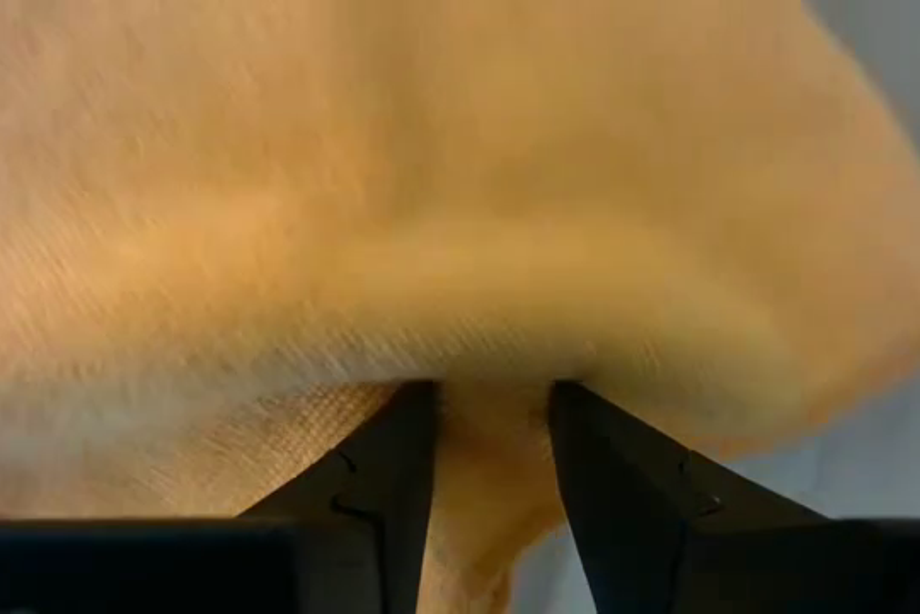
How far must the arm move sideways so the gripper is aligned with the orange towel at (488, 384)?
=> 3 millimetres left
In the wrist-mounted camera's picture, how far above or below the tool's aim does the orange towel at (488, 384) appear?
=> 8 millimetres up
